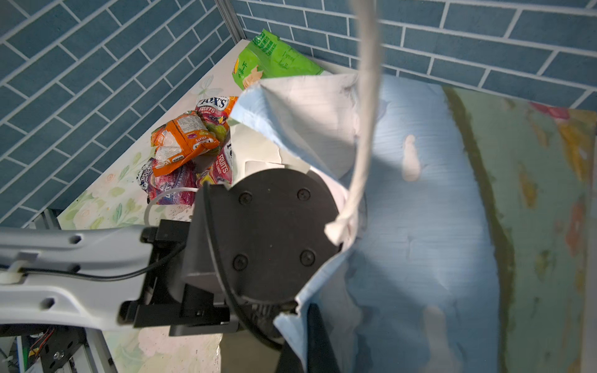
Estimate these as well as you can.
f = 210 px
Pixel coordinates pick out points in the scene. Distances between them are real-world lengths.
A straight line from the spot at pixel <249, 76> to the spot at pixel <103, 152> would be 49.8 cm long.
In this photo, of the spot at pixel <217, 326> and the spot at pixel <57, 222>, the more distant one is the spot at pixel <57, 222>.
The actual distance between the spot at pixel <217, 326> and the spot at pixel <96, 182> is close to 67.1 cm.
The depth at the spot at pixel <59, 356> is 34.8 cm.
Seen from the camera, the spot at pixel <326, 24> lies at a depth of 47.6 cm.
